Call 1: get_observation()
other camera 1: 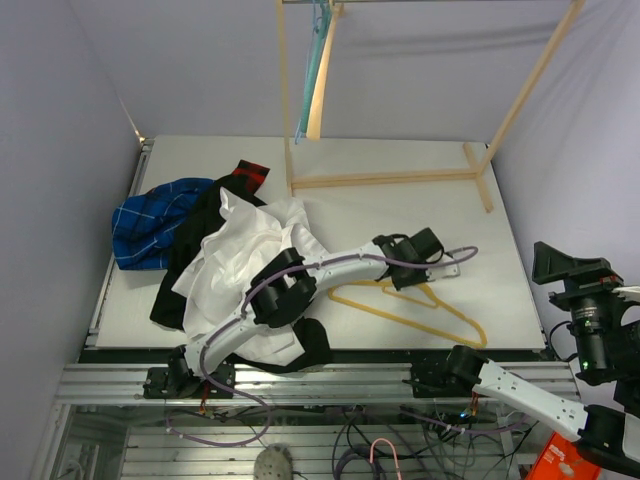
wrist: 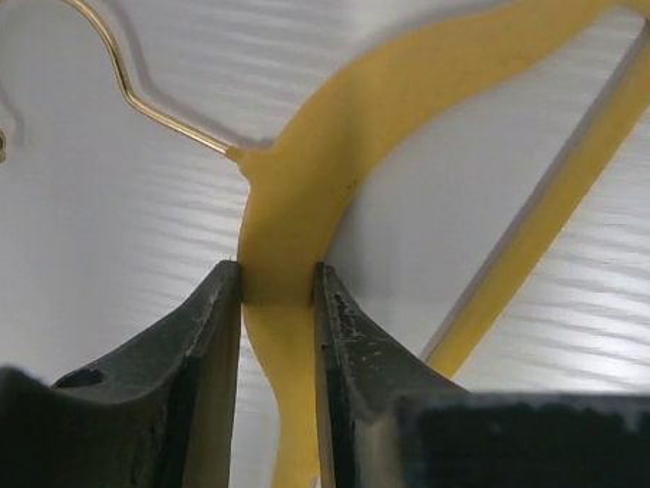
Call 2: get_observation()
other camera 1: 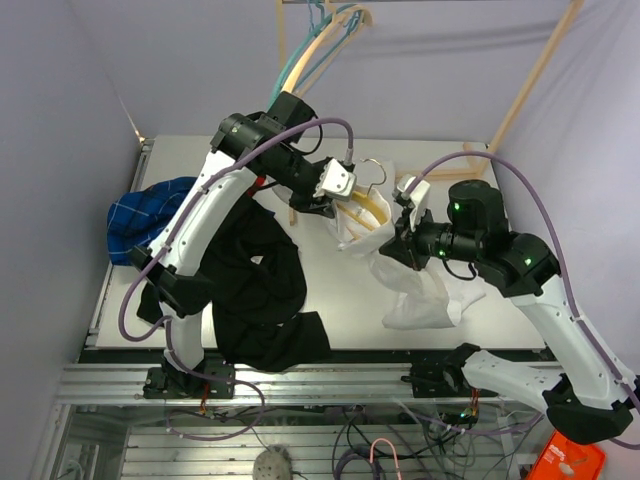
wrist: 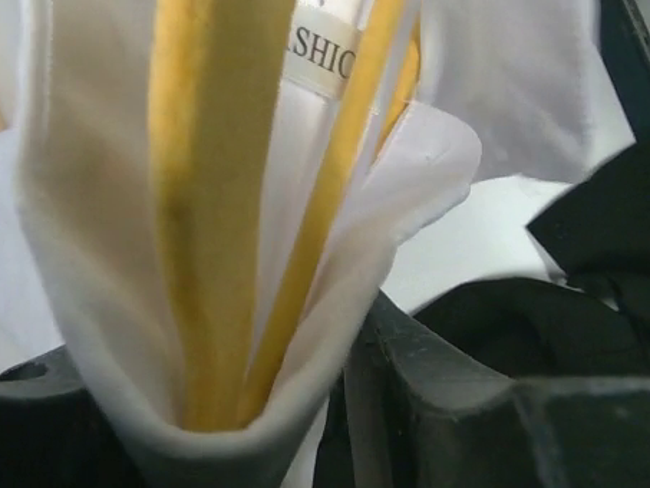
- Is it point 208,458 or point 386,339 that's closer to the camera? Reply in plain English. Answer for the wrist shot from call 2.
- Of the two, point 208,458 and point 386,339, the one nearest the camera is point 208,458.
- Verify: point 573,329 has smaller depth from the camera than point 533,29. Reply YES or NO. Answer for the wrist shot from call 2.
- NO.
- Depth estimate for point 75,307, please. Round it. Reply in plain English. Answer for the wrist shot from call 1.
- The z-distance from the camera to point 75,307 is 17 centimeters.
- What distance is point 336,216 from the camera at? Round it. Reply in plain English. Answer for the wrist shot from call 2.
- The distance from the camera to point 336,216 comes out to 11 centimeters.
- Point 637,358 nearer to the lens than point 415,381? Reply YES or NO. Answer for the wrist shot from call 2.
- NO.
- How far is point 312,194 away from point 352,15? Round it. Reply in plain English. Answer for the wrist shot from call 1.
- A straight line from point 312,194 to point 352,15 would be 4 centimeters long.
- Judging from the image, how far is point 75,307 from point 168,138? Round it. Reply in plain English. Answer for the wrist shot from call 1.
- Measured point to point, point 75,307 and point 168,138 are 6 centimeters apart.
